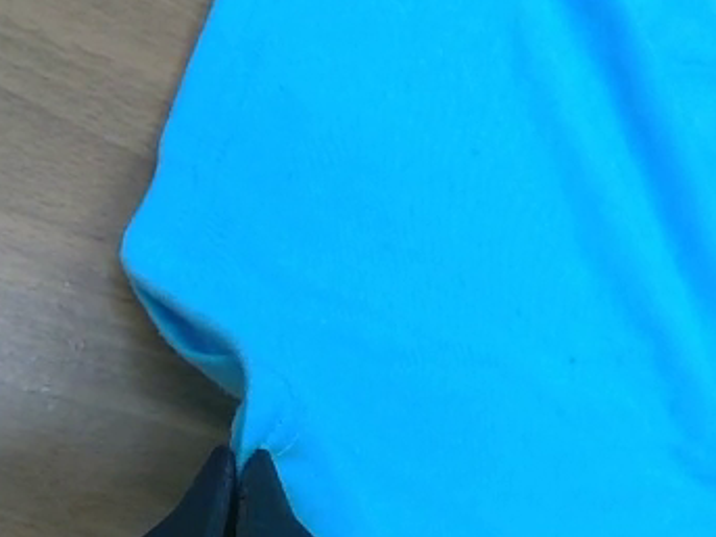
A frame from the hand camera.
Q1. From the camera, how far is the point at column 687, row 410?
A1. 282mm

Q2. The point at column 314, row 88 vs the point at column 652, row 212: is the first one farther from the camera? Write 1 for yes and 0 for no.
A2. 0

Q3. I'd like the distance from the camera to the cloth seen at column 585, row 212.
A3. 279mm

